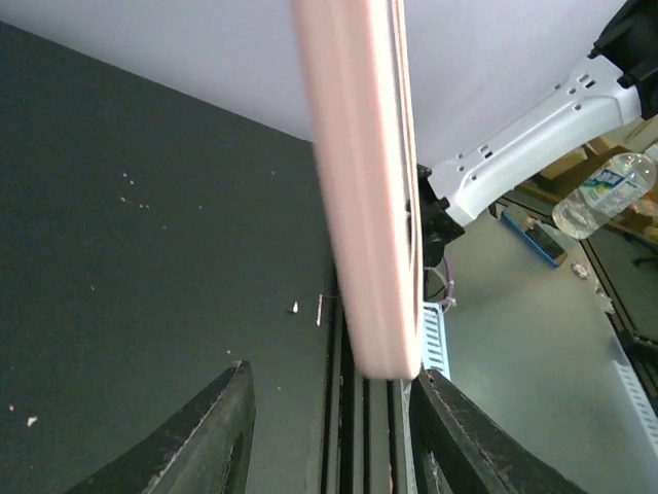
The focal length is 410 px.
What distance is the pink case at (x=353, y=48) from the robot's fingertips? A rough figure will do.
around 7 cm
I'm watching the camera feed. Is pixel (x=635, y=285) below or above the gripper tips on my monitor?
above
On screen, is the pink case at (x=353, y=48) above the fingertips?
yes
